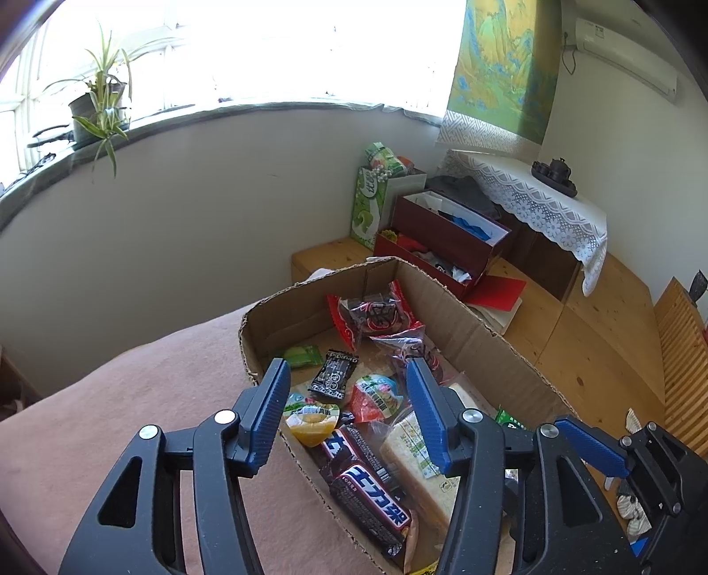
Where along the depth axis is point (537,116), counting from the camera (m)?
~1.170m.
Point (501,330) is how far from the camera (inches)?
~24.4in.
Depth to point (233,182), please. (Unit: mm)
~546mm.
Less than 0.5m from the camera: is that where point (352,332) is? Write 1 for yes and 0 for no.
1
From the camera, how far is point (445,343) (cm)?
~24.7cm.
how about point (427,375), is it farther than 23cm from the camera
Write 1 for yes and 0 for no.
0
